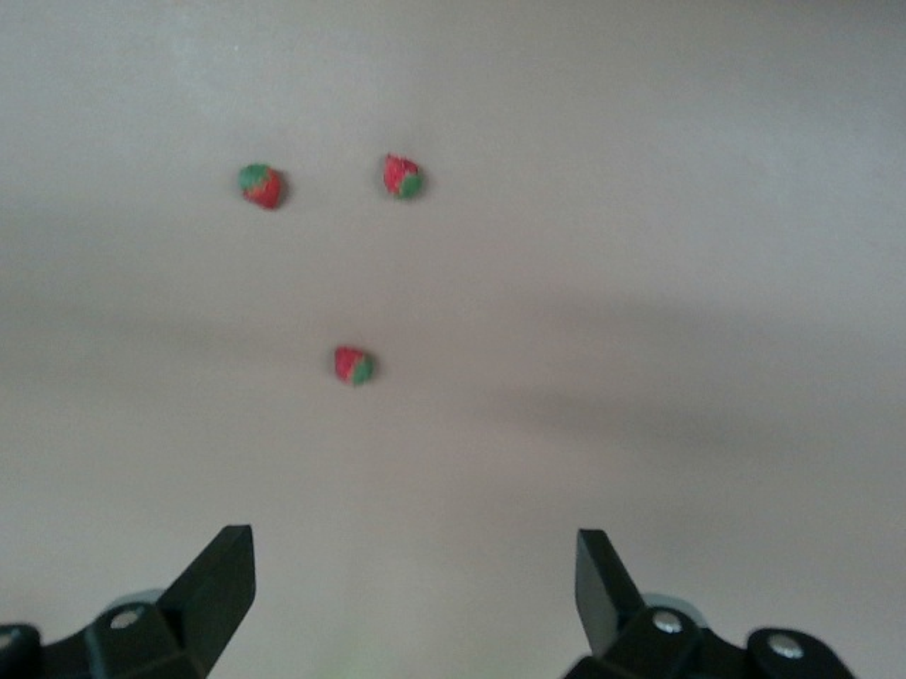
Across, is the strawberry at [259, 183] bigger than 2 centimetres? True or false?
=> True.
